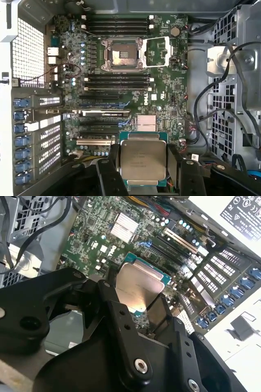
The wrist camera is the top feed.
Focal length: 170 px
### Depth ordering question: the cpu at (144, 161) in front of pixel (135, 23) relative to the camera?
yes

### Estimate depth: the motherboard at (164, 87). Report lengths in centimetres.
37.6

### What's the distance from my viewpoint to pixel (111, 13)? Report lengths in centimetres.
37.1

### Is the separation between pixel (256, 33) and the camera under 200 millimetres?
no

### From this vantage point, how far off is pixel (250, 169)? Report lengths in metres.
0.299

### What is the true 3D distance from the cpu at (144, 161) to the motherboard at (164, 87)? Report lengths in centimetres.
24.5

